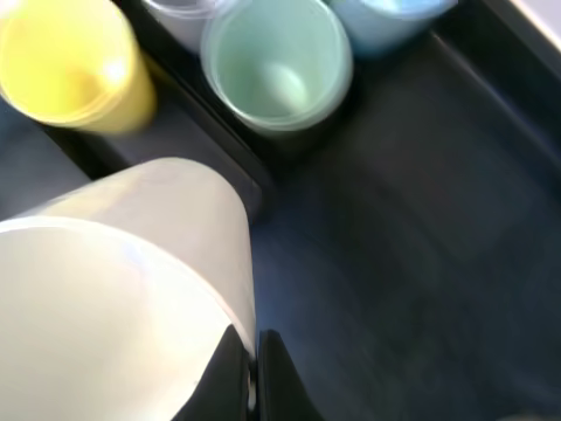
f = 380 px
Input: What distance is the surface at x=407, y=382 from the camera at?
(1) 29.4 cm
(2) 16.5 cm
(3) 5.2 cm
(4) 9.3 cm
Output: 1
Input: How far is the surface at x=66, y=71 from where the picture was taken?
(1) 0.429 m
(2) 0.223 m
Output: 2
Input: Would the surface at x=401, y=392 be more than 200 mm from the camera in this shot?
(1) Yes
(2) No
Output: 1
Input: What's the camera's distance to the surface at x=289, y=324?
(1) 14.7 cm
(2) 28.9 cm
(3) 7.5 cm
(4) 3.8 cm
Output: 2
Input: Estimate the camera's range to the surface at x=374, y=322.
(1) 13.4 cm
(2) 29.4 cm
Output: 2
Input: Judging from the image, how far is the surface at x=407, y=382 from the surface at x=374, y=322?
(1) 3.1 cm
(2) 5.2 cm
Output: 2
